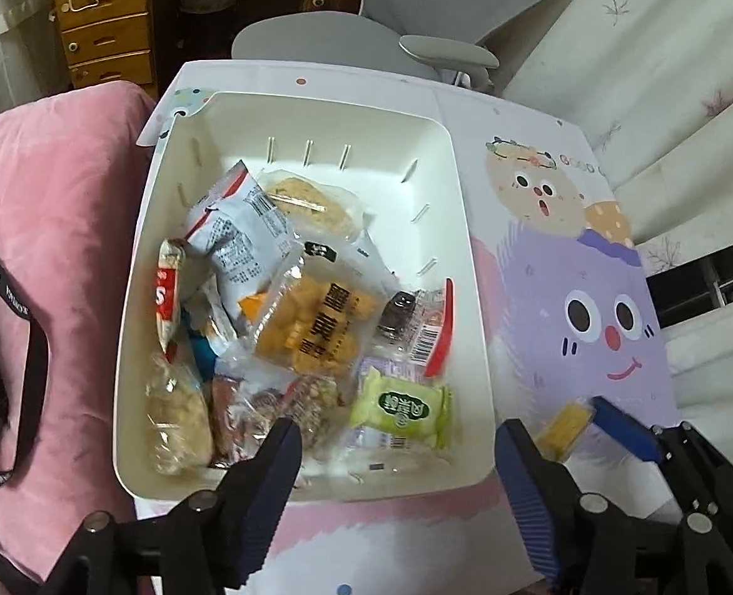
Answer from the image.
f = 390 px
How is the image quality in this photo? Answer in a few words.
Fairly clear, slightly soft, indoor lighting.
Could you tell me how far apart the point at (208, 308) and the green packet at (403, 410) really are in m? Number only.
0.162
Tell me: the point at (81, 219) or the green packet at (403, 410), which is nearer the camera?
green packet at (403, 410)
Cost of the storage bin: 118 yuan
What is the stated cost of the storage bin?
The storage bin costs 118 yuan.
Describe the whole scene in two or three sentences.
A white plastic bin holding various packaged snacks sits on a table covered with a cartoon-patterned cloth. Soft pink fabric is on the left, a grey chair is behind the table, and pale curtains hang on the right. Dark gripper parts reach in from the bottom of the view.
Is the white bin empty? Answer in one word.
No
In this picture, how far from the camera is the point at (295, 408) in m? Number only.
0.234
